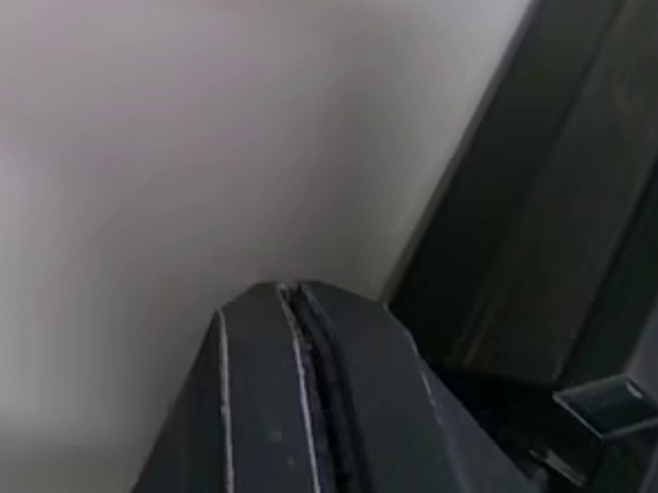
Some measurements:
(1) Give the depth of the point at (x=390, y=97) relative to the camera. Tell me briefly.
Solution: 11.2 centimeters, roughly.
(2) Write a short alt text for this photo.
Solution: A dim, blurry close-up of a dark tapered shape with pale lines in front of a plain pale surface.
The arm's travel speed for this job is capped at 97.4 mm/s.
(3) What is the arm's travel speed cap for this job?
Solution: The arm's travel speed is capped at 97.4 mm/s.
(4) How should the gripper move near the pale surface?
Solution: Slowly, avoiding scraping it
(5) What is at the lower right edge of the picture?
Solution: A small dark rectangular piece with a shiny, pale rim
